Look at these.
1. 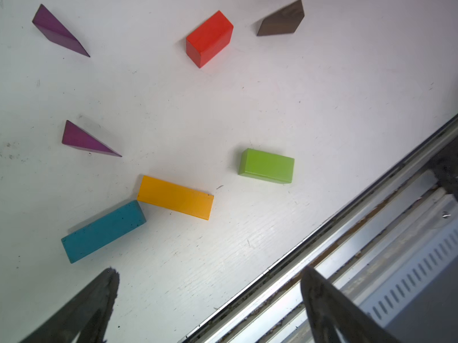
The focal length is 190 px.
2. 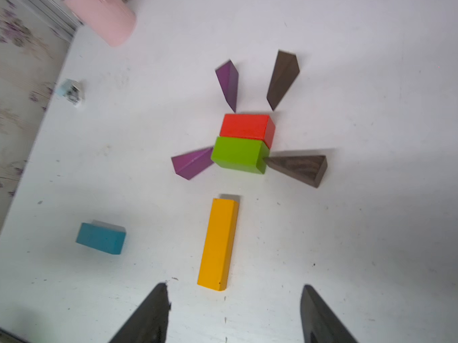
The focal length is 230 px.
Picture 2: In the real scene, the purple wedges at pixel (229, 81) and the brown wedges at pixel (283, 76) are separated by 2.9 inches, point to point.
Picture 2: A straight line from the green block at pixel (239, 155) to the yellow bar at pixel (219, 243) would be 3.8 inches long.
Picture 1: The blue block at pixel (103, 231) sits 8.8 inches from the camera.
